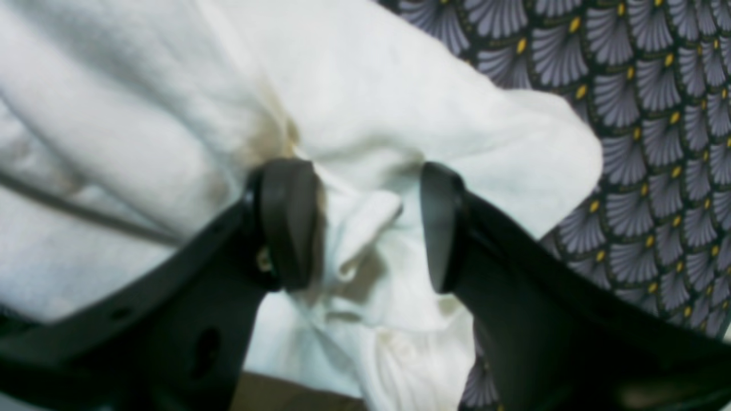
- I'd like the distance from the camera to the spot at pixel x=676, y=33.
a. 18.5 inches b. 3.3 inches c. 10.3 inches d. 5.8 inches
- d
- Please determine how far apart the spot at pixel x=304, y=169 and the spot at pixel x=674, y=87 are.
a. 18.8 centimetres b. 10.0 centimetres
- a
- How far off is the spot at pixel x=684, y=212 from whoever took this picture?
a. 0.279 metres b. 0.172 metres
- b
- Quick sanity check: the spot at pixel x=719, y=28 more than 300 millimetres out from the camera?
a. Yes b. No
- b
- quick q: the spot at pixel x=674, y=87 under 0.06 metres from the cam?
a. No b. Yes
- a
